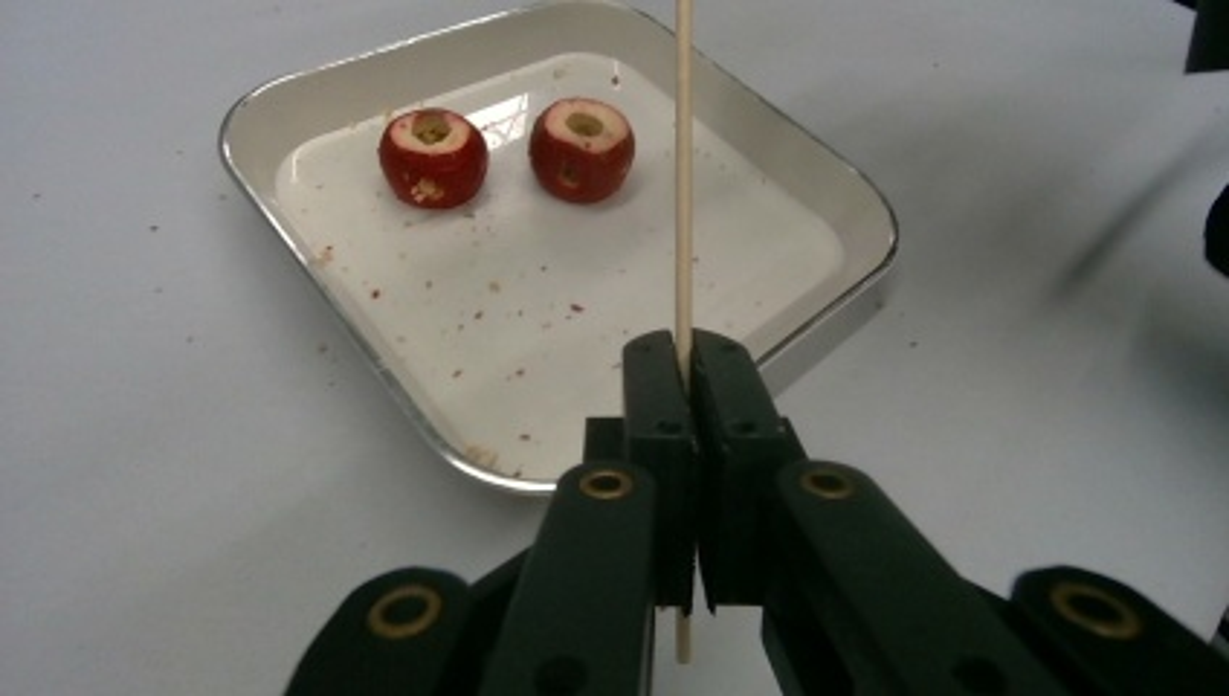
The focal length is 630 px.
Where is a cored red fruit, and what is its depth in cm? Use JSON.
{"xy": [433, 146], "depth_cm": 16.9}
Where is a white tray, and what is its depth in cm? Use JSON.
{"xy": [494, 297], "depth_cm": 16.6}
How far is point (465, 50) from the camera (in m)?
0.209
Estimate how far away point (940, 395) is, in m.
0.174
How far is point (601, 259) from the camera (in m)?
0.179
